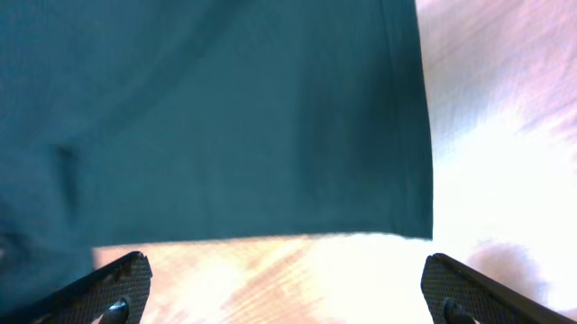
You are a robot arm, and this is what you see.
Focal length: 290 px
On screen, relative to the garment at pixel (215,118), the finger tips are lower.
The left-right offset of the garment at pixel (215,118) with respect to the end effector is 5.6cm left.
